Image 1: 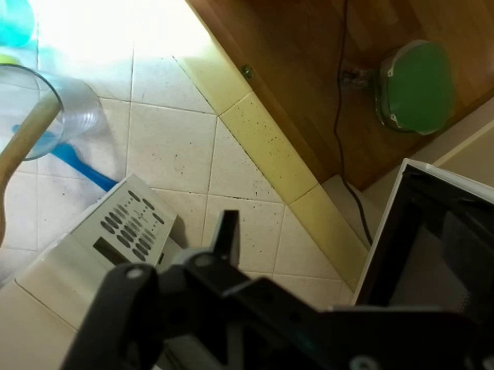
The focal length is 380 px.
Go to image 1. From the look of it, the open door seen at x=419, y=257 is 452 millimeters from the camera.
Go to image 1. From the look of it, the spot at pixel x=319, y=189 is 517 millimeters from the camera.
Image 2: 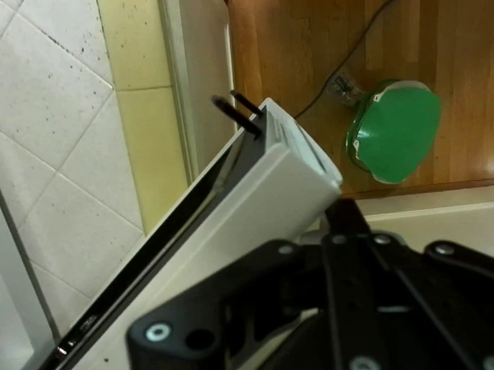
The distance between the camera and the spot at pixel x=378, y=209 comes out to 1239 millimeters.
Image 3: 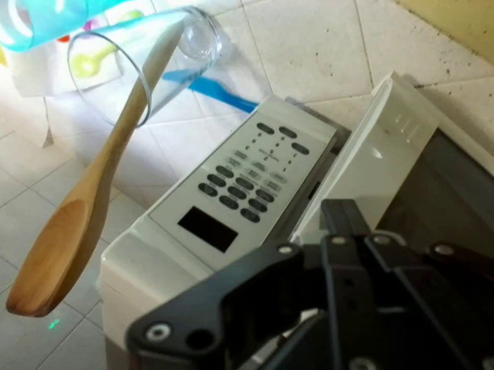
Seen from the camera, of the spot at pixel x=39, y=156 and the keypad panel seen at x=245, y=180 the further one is the spot at pixel x=39, y=156.
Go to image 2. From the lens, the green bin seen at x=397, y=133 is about 1027 millimeters away.
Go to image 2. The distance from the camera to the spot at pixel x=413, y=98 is 1014 millimeters.
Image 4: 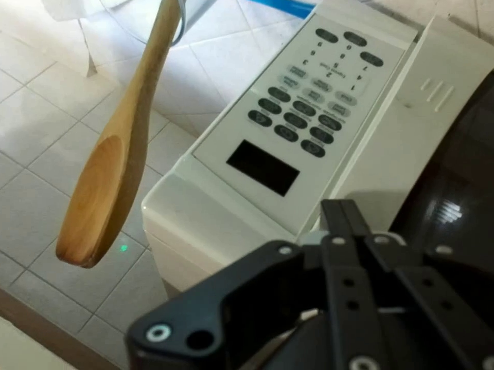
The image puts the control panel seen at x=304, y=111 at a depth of 228 millimeters.
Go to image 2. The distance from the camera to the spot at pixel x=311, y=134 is 1286 millimeters.
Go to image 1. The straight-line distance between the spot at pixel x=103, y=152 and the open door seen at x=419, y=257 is 419 millimeters.
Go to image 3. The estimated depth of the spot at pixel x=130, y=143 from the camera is 595 millimeters.
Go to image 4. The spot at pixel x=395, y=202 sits 190 millimeters from the camera.
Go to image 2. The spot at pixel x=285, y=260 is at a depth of 113 millimeters.
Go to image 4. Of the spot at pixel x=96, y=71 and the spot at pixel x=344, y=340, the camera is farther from the spot at pixel x=96, y=71.
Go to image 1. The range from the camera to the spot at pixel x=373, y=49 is 1346 millimeters.
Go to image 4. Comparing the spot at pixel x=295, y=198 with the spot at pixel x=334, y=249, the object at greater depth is the spot at pixel x=295, y=198.
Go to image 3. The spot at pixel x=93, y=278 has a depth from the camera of 582 millimeters.
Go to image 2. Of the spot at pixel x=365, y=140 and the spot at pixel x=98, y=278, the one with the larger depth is the spot at pixel x=365, y=140.
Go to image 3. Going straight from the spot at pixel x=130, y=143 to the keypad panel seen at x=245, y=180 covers 358 millimeters.
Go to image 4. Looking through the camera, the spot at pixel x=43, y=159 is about 592 millimeters away.
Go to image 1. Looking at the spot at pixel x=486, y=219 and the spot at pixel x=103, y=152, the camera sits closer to the spot at pixel x=486, y=219.
